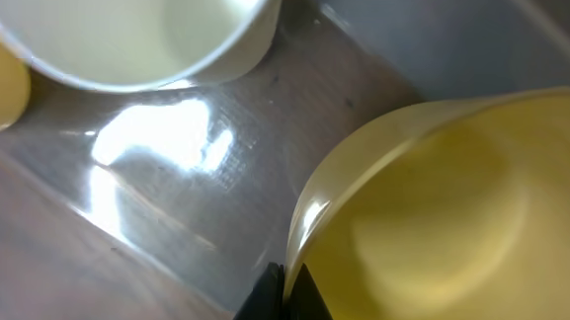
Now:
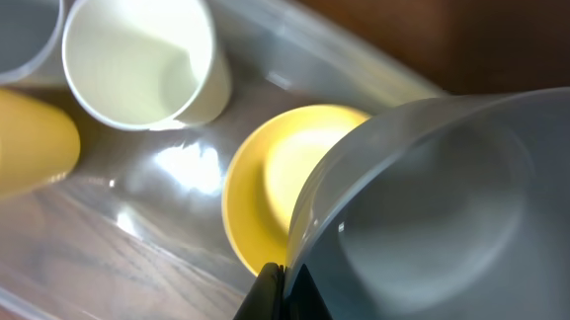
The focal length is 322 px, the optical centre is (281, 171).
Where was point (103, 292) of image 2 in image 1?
[61, 294]
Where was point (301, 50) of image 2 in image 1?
out of view
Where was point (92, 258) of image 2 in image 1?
[47, 248]
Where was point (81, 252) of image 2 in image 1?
[32, 238]
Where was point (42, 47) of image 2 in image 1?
out of view
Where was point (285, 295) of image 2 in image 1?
on the gripper
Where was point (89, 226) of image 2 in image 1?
[44, 206]
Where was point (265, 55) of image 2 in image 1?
out of view
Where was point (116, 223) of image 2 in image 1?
[82, 207]
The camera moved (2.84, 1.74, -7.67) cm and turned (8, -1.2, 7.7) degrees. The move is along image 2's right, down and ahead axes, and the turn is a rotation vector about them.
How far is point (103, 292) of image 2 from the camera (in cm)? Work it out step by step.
In image 1: (61, 294)
Lens distortion: small
Without the rotation = (61, 294) rotated by (-8, 1.2, -7.7) degrees = (78, 377)
Parallax in y = 377 − 292 = 85 px
Pixels from centre = 377 − 171 = 206 px
Depth = (focal length × move down − pixels from centre × move ahead) / parallax = (322 × 1.74 − 206 × (-7.67)) / 85 = (560.28 − (-1580.02)) / 85 = 2140.3 / 85 = 25.2 cm
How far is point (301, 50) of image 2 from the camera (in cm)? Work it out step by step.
In image 1: out of view, so can't triangulate
Depth by eye ≈ 23.6 cm
